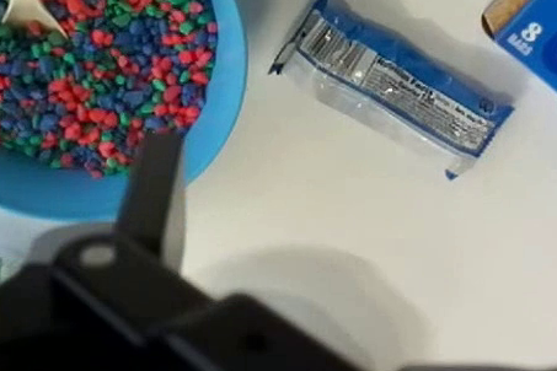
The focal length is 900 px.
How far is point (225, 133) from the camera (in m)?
0.414
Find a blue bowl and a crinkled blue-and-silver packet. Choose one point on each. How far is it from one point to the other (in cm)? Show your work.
Blue bowl: pixel (47, 192), depth ≈ 44.8 cm
Crinkled blue-and-silver packet: pixel (370, 75), depth ≈ 44.5 cm
Offset in the image plane ≈ 17.0 cm
Depth offset = 44.8 − 44.5 = 0.3 cm
Straight-line distance = √(offset in the image plane² + depth offset²) = √(17.0² + 0.3²) = 17.0 cm
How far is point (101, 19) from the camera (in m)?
0.430
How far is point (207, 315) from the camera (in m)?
0.095
